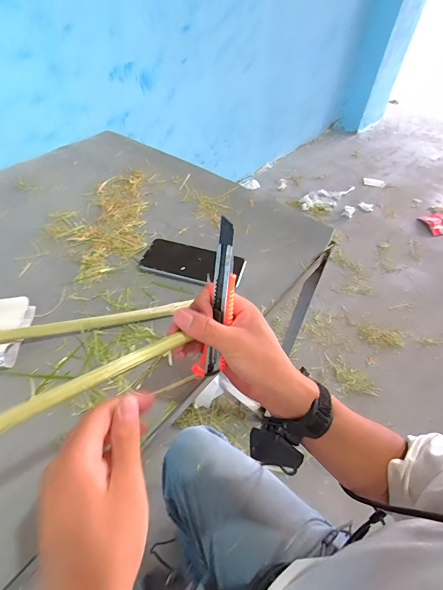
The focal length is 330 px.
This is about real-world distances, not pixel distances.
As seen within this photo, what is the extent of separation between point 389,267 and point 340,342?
0.652 metres

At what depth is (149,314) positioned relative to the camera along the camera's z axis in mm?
447

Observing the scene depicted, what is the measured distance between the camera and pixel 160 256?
52.5 cm

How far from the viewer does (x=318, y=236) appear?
0.613 metres

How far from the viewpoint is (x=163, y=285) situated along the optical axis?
49.9 centimetres

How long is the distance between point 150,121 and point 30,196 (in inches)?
40.68

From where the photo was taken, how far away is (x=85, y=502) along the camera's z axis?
20.2 centimetres

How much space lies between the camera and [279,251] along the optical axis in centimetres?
56.3

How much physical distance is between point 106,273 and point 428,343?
144.3 centimetres

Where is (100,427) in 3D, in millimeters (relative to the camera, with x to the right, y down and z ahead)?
(-89, 97, 241)

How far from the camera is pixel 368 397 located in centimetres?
128.0

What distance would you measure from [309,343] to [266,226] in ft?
3.113

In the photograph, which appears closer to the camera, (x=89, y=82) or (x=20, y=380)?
(x=20, y=380)

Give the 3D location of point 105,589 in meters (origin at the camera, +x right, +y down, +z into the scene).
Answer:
(-0.066, 0.168, 0.188)

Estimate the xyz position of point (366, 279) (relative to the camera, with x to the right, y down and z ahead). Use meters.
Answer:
(0.756, -0.083, 1.718)

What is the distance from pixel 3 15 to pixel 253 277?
3.374ft

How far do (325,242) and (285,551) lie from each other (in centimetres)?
50.3

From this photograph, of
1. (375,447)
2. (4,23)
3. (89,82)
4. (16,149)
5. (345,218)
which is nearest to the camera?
(375,447)

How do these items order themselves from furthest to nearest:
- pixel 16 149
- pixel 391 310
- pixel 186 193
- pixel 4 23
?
pixel 391 310, pixel 16 149, pixel 4 23, pixel 186 193

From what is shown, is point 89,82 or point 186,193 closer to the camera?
point 186,193

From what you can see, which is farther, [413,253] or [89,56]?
[413,253]

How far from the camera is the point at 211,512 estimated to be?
0.558m

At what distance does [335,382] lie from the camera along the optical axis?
1.316 metres
